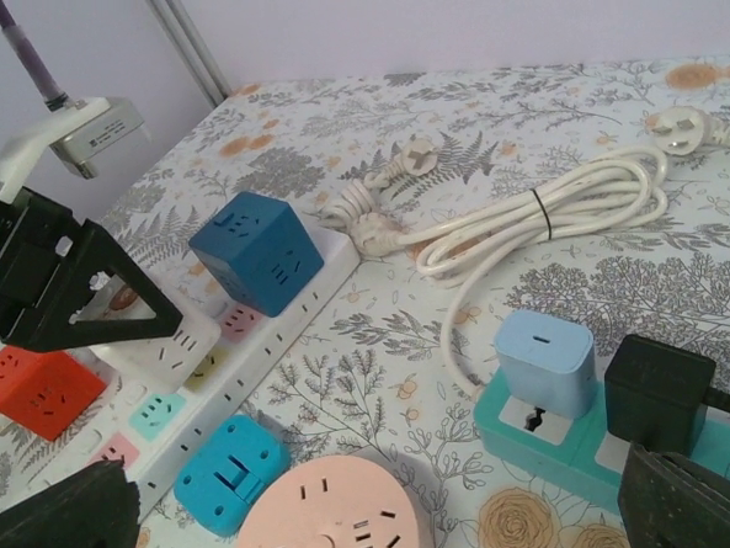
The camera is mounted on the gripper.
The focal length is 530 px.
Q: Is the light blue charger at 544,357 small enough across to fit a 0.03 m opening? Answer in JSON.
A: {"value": false}
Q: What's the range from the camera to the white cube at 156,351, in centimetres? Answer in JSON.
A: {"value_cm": 31.1}
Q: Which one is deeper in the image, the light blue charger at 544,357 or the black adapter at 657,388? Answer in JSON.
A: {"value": "light blue charger"}
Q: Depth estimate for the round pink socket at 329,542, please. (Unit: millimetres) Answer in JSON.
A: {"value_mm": 256}
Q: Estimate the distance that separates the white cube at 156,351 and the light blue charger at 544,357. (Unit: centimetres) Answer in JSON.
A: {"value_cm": 21.8}
